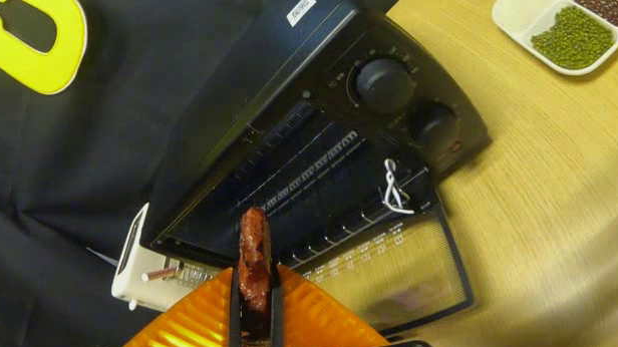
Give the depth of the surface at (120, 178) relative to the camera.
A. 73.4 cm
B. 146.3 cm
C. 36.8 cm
A. 73.4 cm

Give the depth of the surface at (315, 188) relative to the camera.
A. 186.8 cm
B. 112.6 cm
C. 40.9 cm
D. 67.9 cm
C. 40.9 cm

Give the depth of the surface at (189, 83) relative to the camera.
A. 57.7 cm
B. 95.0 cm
A. 57.7 cm

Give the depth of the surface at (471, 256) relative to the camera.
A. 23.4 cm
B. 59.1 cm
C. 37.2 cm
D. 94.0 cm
A. 23.4 cm

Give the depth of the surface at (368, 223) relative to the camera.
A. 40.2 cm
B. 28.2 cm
B. 28.2 cm

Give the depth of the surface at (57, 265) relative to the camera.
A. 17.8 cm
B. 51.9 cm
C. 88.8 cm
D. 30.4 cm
C. 88.8 cm

